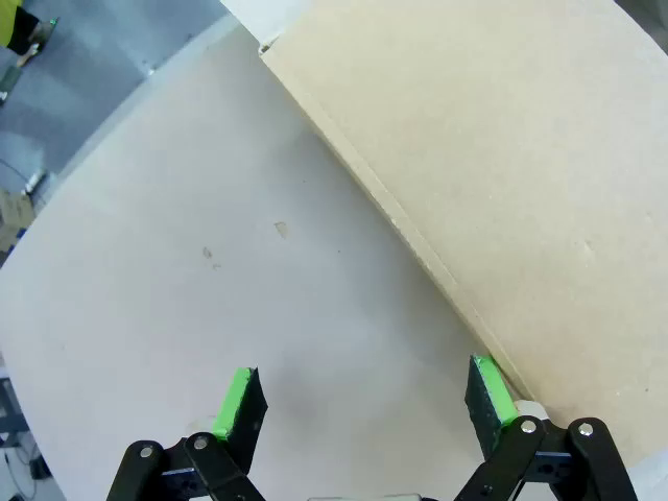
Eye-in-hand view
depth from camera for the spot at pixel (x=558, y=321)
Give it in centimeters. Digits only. 12.6
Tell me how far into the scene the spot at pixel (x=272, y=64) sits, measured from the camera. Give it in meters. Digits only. 0.157
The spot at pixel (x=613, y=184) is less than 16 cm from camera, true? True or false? true
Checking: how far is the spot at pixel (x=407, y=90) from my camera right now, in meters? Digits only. 0.137
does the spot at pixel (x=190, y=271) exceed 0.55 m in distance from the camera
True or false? false
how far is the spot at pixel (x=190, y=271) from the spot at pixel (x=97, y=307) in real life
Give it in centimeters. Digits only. 10.5
